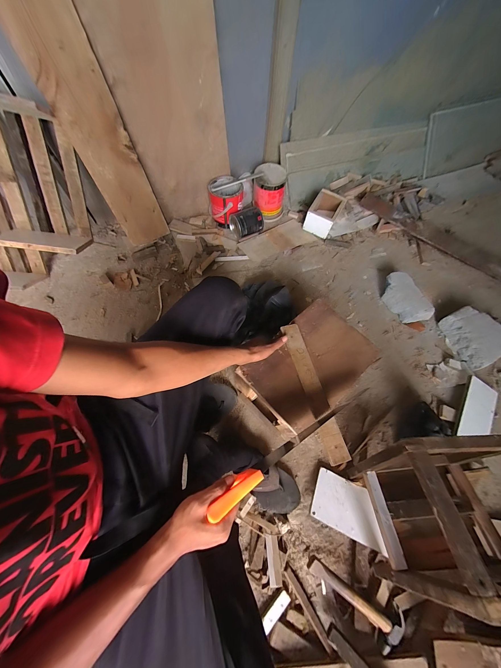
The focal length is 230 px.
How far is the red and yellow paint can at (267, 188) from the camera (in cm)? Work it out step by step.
Edge pixels: (269, 162), (269, 222)
Real span ≈ 28.6 cm
Apparent span = 222 - 162 = 60 px
Distance from the camera = focal length · real span / apparent span = 230 · 28.6 / 60 = 109.6 cm
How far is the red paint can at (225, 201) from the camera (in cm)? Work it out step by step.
Edge pixels: (225, 175), (225, 227)
Real span ≈ 24.0 cm
Apparent span = 227 - 175 = 52 px
Distance from the camera = focal length · real span / apparent span = 230 · 24.0 / 52 = 106.2 cm
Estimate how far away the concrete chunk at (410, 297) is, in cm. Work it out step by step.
Edge pixels: (389, 274), (426, 321)
Real span ≈ 23.7 cm
Apparent span = √((426 - 389)² + (321 - 274)²) = 60 px
Distance from the camera = focal length · real span / apparent span = 230 · 23.7 / 60 = 90.8 cm
